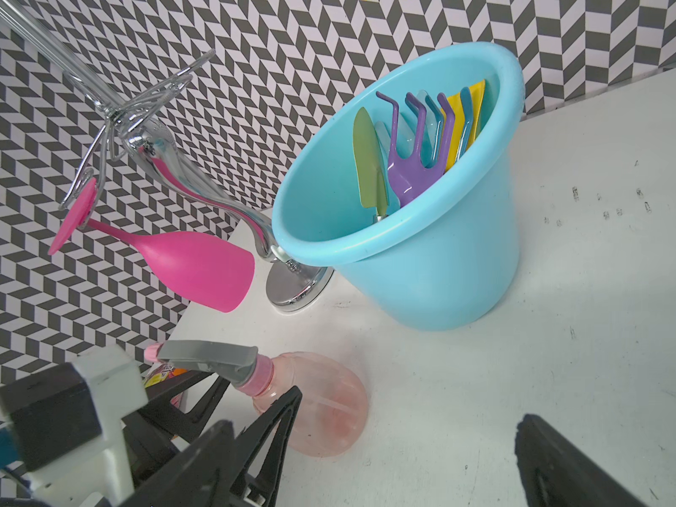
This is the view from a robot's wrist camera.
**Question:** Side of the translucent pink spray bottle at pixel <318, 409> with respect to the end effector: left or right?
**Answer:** Left.

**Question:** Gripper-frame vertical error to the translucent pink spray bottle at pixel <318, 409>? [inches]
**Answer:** Down 6.0 inches.

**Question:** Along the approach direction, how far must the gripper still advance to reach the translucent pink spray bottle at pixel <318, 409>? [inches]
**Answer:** Roughly 4.9 inches.

